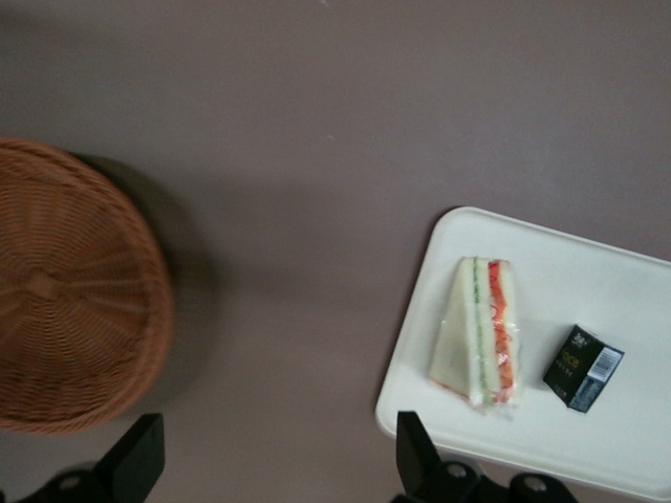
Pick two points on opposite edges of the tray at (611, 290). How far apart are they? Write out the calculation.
Physical span ≈ 26.7 cm
Edge pixels: (519, 466), (581, 238)
Span in the image = √((581 - 519)² + (466 - 238)²) = 236 px
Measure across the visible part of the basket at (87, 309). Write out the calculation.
Physical span ≈ 25.8 cm
Edge pixels: (87, 165), (87, 427)
Span in the image = 427 - 165 = 262 px
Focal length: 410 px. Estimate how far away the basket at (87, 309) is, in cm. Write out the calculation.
Depth = focal length · physical span / span in the image = 410 · 25.8 / 262 = 40.4 cm
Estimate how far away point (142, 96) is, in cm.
39.2
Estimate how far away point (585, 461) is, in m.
0.461
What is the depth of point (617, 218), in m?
0.407
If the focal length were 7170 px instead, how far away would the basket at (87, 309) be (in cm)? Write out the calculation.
Depth = focal length · physical span / span in the image = 7170 · 25.8 / 262 = 706.1 cm
